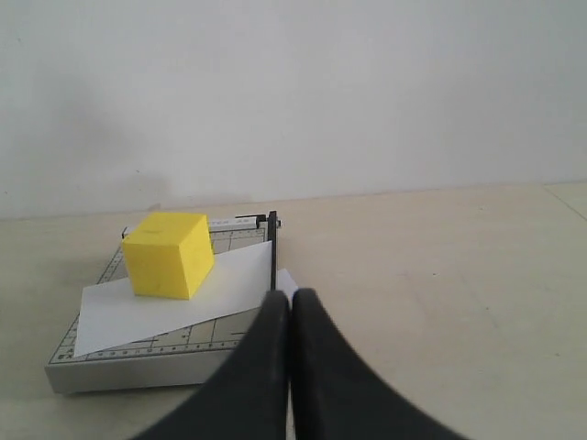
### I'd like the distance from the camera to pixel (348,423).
That's 62 mm.

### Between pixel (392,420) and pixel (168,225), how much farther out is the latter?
Close to 377 mm.

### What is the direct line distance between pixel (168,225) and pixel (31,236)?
~344 mm

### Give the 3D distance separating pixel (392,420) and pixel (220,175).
That's roughly 635 mm.

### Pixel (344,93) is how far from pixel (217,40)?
Estimated: 181 mm.

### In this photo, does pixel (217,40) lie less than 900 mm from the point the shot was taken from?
Yes.

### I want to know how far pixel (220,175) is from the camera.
That's 683 mm.

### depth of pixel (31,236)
Pixel (31,236) sits about 665 mm away.

